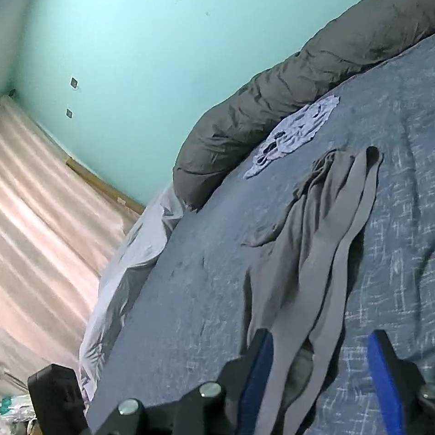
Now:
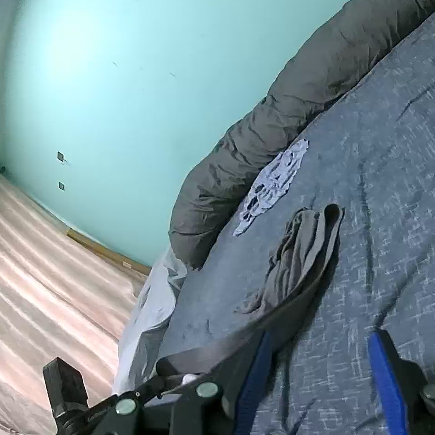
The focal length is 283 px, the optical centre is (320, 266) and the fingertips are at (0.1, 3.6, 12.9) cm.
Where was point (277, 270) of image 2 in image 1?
[303, 201]
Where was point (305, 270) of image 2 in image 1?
[337, 203]
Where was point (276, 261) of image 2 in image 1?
[301, 194]
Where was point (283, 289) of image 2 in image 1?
[311, 219]
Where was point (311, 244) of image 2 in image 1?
[344, 181]
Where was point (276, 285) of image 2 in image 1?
[301, 215]
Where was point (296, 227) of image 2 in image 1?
[328, 164]
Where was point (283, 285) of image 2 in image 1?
[311, 215]
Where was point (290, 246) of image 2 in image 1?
[320, 181]
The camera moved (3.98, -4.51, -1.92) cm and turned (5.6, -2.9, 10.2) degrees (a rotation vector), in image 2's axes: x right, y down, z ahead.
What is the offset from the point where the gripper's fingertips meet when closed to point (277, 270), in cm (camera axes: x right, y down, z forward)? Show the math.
In image 1: (303, 201)
Lens distortion: small
Corrected for the turn = (303, 201) rotated by (-5.6, 2.9, -10.2) degrees = (309, 232)
Shift in y = 232 - 270 = -38 px
Pixels from centre = 232 - 266 = -34 px
Depth = (focal length · move down - pixels from centre · move ahead) / shift = (283 · (-4.51) - (-34) · (-1.92)) / (-38) = (-1276.33 - 65.28) / (-38) = -1341.61 / (-38) = 35.3 cm
Right of the camera = (x - centre x) · depth / focal length = (277 - 320) · 35.3 / 283 = -5.4 cm
Down from the camera = (y - centre y) · depth / focal length = (270 - 266) · 35.3 / 283 = 0.5 cm
From the fingertips = (right, down, depth) - fingertips = (-5.4, 0.5, 35.3) - (0.1, 3.6, 12.9) = (-5.5, -3.1, 22.4) cm
If I closed now, would that point be between the fingertips? no
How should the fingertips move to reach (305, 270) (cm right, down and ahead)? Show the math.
In image 1: (337, 203)
Lens distortion: small
Corrected for the turn = (337, 203) rotated by (-5.6, 2.9, -10.2) degrees = (342, 228)
Shift in y = 228 - 270 = -42 px
Pixels from centre = 228 - 266 = -38 px
Depth = (focal length · move down - pixels from centre · move ahead) / shift = (283 · (-4.51) - (-38) · (-1.92)) / (-42) = (-1276.33 - 72.96) / (-42) = -1349.29 / (-42) = 32.1 cm
Right of the camera = (x - centre x) · depth / focal length = (305 - 320) · 32.1 / 283 = -1.7 cm
Down from the camera = (y - centre y) · depth / focal length = (270 - 266) · 32.1 / 283 = 0.5 cm
From the fingertips = (right, down, depth) - fingertips = (-1.7, 0.5, 32.1) - (0.1, 3.6, 12.9) = (-1.8, -3.1, 19.2) cm
If I closed now, would that point be between the fingertips? no
